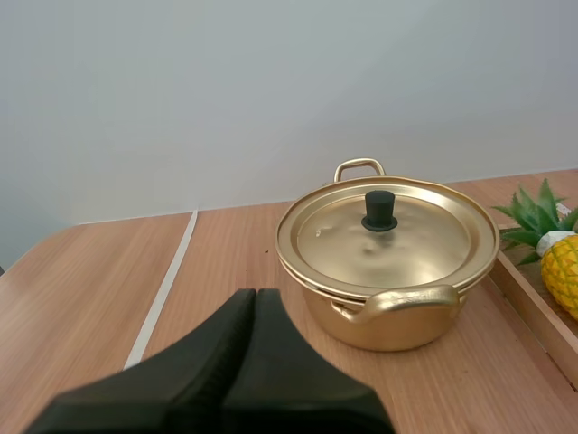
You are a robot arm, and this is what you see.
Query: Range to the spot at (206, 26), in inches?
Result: About 15.1 in.
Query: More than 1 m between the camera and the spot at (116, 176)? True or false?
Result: False.
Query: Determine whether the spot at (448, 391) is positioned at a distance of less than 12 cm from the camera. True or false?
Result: False.
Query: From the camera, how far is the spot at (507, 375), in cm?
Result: About 23.9 cm.
